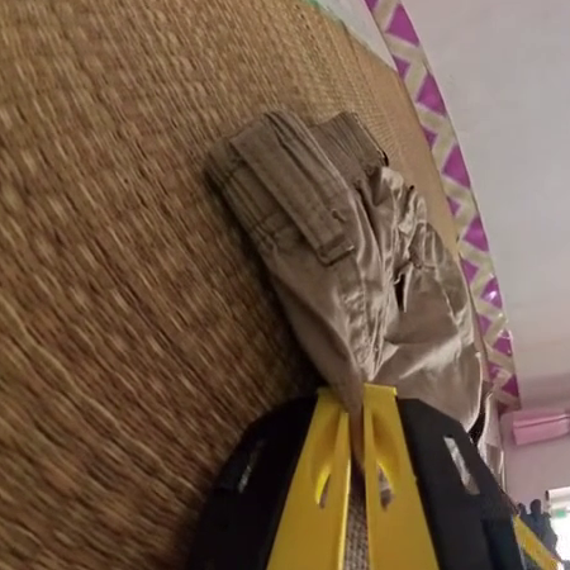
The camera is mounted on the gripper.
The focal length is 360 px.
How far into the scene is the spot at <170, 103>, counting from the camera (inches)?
10.3
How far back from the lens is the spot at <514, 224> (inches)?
86.2
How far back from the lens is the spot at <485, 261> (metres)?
2.364
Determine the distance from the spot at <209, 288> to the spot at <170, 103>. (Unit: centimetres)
14.9
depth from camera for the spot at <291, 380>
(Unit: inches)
10.8
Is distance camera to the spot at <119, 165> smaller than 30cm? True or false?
true
